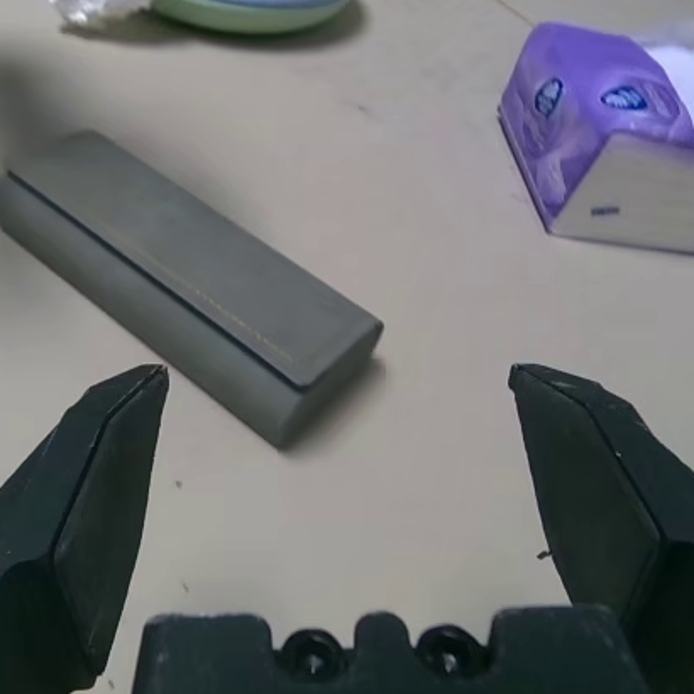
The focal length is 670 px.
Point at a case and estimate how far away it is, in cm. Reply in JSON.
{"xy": [185, 281], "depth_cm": 23.1}
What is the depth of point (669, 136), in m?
0.30
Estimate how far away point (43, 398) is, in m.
0.22
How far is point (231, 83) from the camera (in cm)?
38.8
